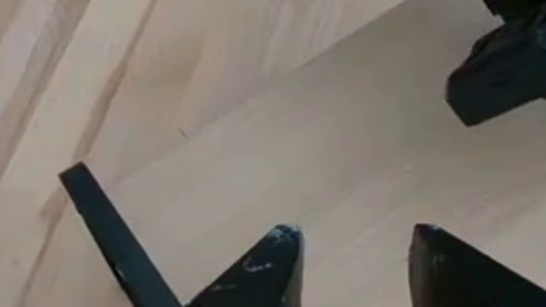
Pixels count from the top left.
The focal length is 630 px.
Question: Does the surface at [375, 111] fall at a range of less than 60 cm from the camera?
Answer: Yes.

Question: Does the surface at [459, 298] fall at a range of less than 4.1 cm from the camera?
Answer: No.

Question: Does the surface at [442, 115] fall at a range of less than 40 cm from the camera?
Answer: Yes.

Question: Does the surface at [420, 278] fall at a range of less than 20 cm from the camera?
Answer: Yes.

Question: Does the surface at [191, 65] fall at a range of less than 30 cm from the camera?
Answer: No.

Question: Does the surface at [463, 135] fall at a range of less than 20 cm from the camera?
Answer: No.

